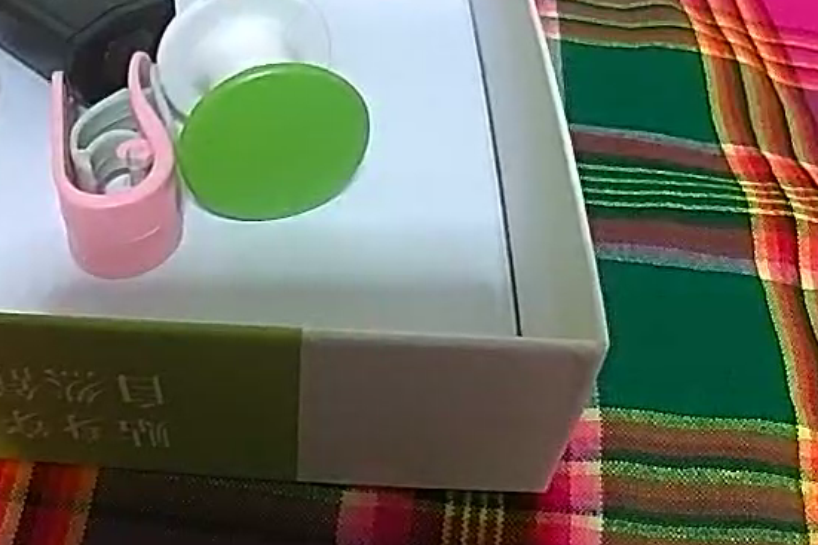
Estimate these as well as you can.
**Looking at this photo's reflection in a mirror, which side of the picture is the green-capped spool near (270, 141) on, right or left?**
right

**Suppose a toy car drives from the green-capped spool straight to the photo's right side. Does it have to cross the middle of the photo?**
yes

